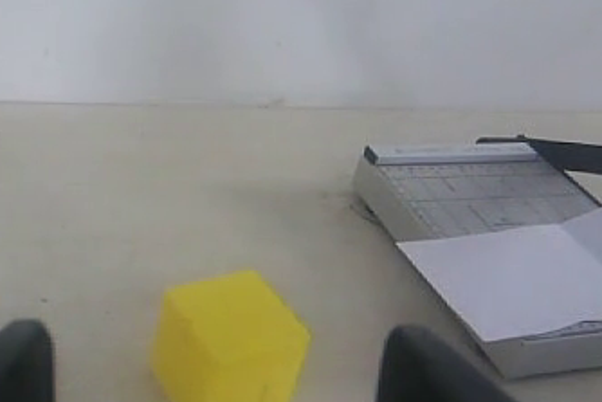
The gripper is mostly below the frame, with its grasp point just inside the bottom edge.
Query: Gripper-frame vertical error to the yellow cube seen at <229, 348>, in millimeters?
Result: 171 mm down.
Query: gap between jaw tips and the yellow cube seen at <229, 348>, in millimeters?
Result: 340 mm.
